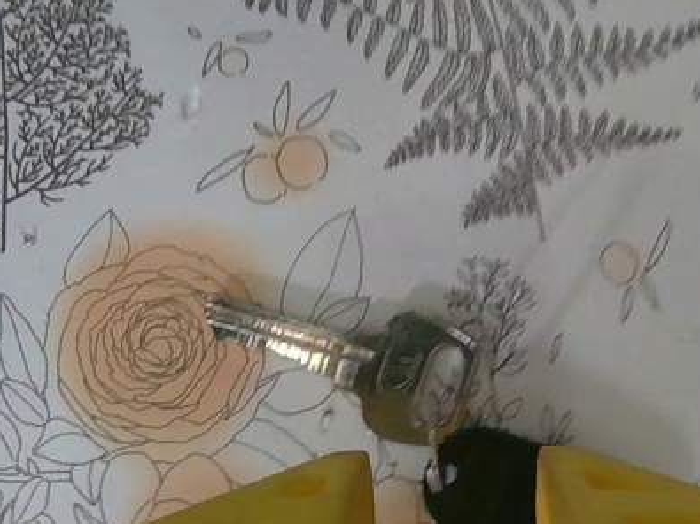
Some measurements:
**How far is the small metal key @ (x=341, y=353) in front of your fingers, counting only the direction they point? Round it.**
Roughly 4 cm

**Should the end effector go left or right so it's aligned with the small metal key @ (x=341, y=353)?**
Left

